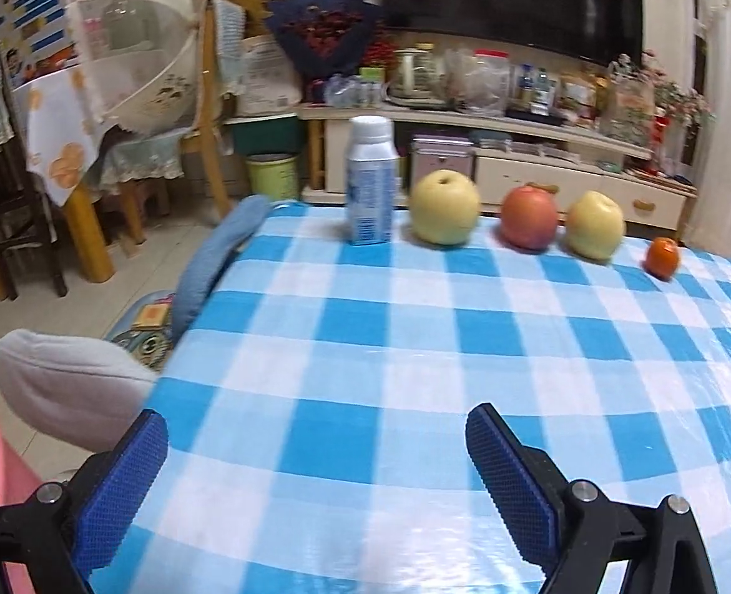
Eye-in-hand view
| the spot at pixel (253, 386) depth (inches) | 9.8 |
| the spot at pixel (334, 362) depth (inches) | 10.7 |
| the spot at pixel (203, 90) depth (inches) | 41.5 |
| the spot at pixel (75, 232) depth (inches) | 39.7 |
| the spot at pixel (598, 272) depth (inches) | 15.3 |
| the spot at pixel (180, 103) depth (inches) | 42.2 |
